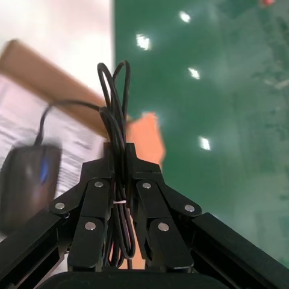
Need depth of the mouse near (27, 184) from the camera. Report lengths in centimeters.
I'd say 24 cm.
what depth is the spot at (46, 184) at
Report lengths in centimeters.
Looks like 25 cm.
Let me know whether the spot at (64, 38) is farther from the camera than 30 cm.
Yes
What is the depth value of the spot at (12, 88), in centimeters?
It's 29 cm away.
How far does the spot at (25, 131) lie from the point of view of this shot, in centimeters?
It's 28 cm away.
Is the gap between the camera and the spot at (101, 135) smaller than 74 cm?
Yes
